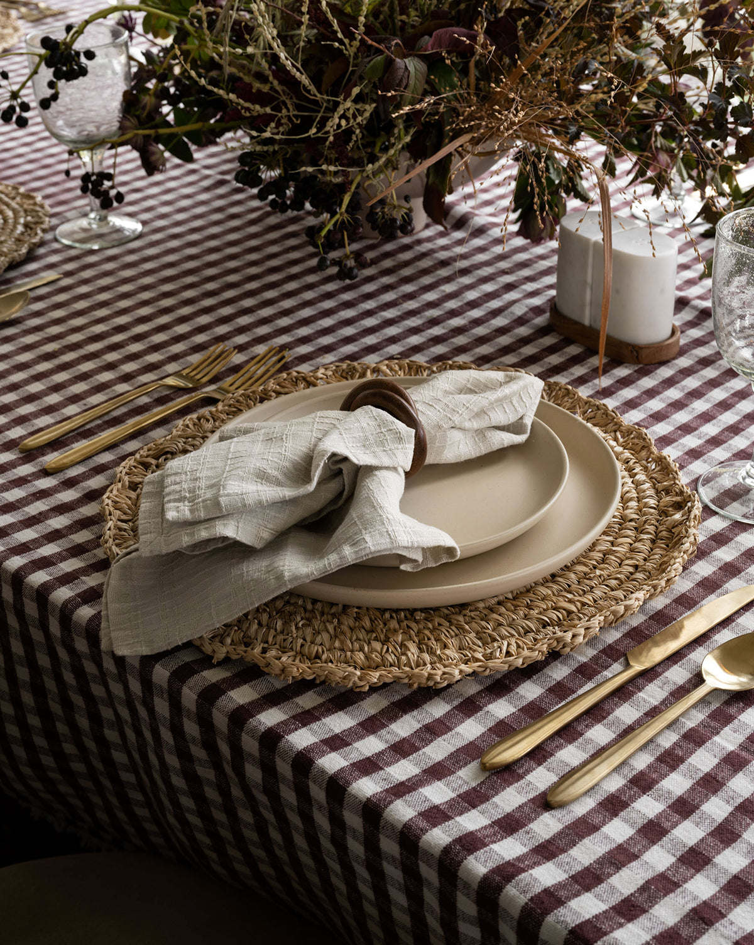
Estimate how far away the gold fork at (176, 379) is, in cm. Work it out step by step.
Edges: (21, 452), (234, 347)
Actual size ≈ 24.3 cm
Apparent size = sqrt((234 - 21)^2 + (452 - 347)^2) = 237 px
Focal length ≈ 900 px
Depth = focal length * actual size / apparent size = 900 * 24.3 / 237 = 92.3 cm
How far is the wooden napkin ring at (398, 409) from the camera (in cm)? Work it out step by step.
Edges: (352, 389), (424, 463)
Actual size ≈ 7.9 cm
Apparent size = sqrt((424 - 352)^2 + (463 - 389)^2) = 103 px
Depth = focal length * actual size / apparent size = 900 * 7.9 / 103 = 69.0 cm
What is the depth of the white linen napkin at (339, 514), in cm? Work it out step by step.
Edges: (109, 570), (527, 437)
Actual size ≈ 30.2 cm
Apparent size = sqrt((527 - 109)^2 + (570 - 437)^2) = 439 px
Depth = focal length * actual size / apparent size = 900 * 30.2 / 439 = 61.9 cm
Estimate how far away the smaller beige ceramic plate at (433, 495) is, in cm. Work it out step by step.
Edges: (227, 425), (568, 467)
Actual size ≈ 26.3 cm
Apparent size = sqrt((568 - 227)^2 + (467 - 425)^2) = 344 px
Depth = focal length * actual size / apparent size = 900 * 26.3 / 344 = 68.8 cm
